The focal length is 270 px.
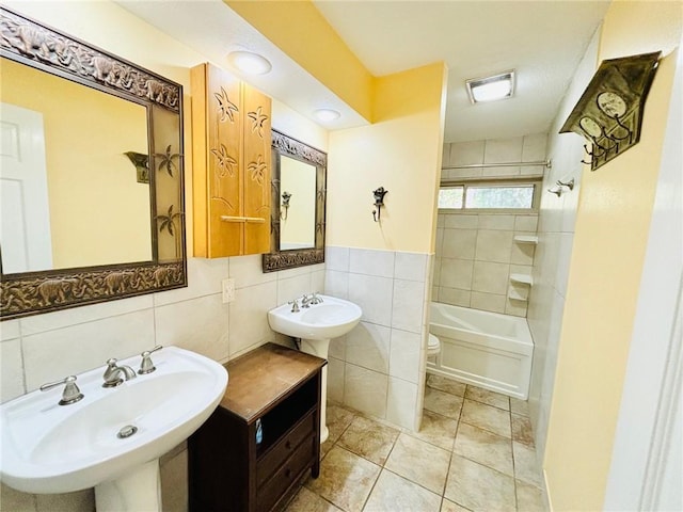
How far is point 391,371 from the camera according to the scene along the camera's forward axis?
1.96 metres

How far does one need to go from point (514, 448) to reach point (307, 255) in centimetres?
194

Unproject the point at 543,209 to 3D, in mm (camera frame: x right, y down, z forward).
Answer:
(1837, -422, 2430)

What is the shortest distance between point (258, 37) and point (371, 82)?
0.98 metres

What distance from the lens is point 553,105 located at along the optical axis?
2068 mm

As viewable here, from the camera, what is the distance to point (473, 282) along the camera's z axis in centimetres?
314

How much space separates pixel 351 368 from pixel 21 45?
2.26 metres

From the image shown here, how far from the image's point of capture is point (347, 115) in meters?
1.79

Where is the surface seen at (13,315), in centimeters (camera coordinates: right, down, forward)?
(-97, 17, 79)

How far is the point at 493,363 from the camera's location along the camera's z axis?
8.02 feet

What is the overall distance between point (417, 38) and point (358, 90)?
1.36ft

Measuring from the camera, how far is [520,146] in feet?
9.04

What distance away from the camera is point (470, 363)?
255cm

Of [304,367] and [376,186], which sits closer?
[304,367]

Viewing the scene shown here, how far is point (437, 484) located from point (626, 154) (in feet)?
5.91

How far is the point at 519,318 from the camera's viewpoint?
2.89 meters

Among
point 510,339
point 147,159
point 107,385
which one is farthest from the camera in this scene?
point 510,339

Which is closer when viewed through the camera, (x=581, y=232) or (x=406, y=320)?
(x=581, y=232)

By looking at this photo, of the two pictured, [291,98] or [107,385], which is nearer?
[107,385]

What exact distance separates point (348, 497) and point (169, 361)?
1.19 m

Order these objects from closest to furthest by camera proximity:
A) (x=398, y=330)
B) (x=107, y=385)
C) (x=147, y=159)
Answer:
(x=107, y=385) → (x=147, y=159) → (x=398, y=330)

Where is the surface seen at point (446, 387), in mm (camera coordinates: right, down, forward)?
(982, 1231, 2498)

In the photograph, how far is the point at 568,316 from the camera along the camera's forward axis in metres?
1.34
